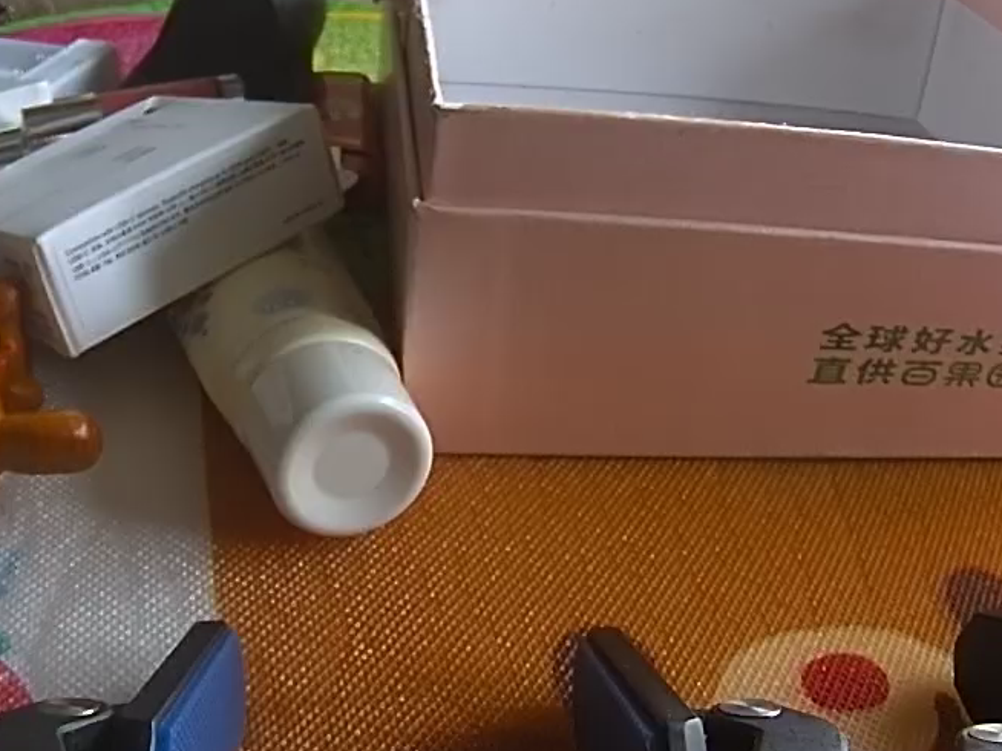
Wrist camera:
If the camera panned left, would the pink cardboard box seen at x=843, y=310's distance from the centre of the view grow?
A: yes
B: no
A
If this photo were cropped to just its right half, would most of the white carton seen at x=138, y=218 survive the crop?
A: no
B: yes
A
